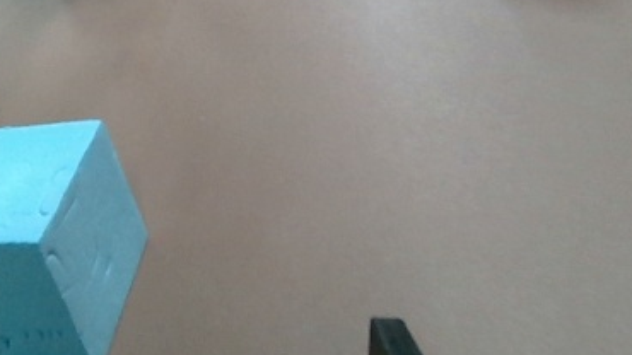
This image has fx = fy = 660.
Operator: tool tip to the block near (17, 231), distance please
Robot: 6 centimeters.
